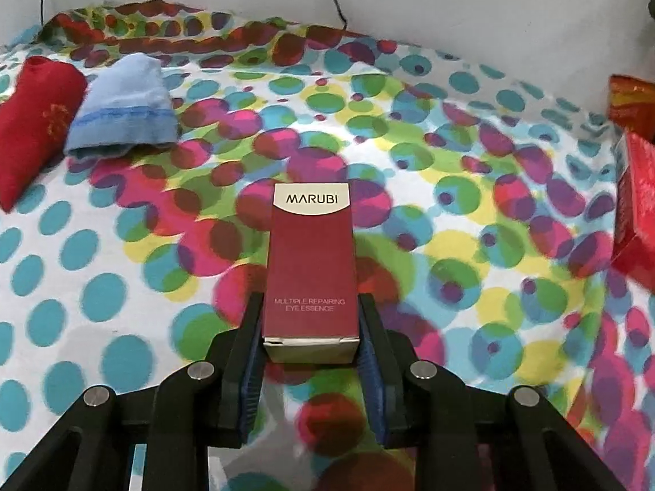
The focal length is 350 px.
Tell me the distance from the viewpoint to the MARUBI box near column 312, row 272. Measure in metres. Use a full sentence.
The camera sees the MARUBI box near column 312, row 272 at a depth of 0.107 metres.

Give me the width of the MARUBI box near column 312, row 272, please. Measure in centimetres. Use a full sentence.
The physical width of the MARUBI box near column 312, row 272 comes out to 2.8 centimetres.

